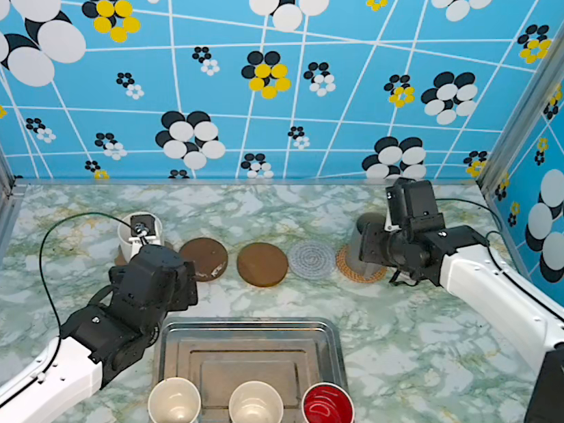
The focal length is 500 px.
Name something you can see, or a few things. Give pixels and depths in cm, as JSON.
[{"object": "white mug blue handle", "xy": [174, 406], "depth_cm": 86.9}, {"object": "grey silicone round coaster", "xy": [310, 260], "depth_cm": 107.5}, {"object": "white mug purple handle", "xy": [256, 409], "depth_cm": 87.0}, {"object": "red interior white mug", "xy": [328, 409], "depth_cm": 85.9}, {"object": "white speckled mug", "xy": [135, 231], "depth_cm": 67.3}]
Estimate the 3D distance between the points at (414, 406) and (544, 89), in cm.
69.0
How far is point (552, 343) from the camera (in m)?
0.481
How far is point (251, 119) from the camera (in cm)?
114.4
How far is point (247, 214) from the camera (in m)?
1.168
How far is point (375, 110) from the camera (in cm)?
111.7
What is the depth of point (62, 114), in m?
1.121
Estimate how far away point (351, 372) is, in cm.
92.9
